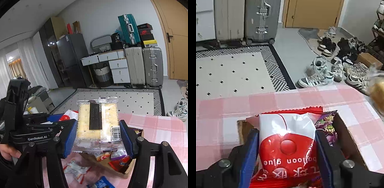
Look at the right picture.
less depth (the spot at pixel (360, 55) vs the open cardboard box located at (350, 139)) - The open cardboard box located at (350, 139).
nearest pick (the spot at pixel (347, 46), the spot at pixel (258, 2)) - The spot at pixel (258, 2).
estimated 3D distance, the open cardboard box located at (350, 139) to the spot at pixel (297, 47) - 5 feet.
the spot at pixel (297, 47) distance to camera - 6 feet.
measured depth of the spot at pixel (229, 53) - 5 feet.
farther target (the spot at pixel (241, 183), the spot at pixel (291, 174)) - The spot at pixel (291, 174).
